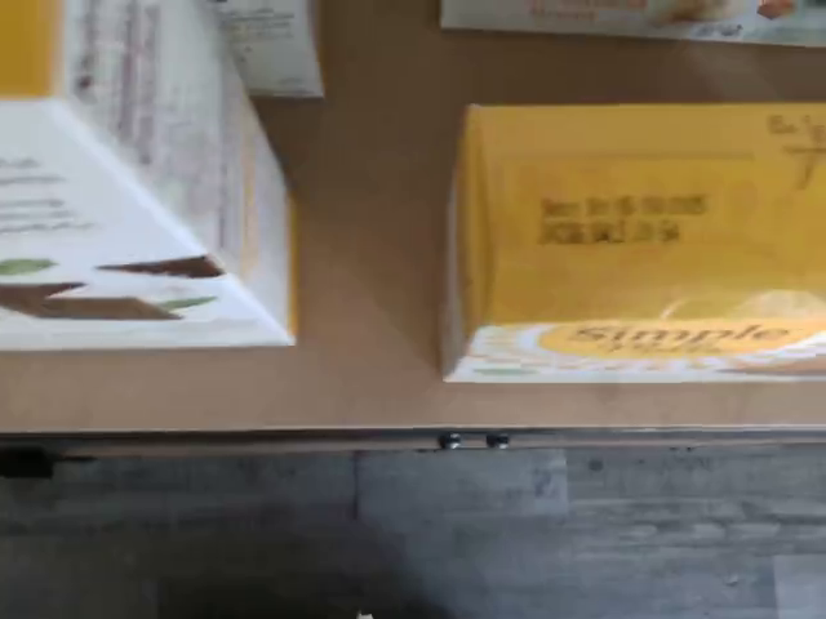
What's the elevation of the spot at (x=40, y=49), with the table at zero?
about 193 mm
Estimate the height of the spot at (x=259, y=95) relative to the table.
about 0 mm
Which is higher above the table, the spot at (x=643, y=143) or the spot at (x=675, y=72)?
the spot at (x=643, y=143)
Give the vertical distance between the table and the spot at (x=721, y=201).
about 134 mm
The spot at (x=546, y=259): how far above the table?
about 135 mm
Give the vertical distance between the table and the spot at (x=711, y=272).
about 134 mm
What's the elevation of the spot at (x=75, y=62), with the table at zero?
about 188 mm
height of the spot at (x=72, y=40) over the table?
about 189 mm
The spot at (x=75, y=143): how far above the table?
about 182 mm
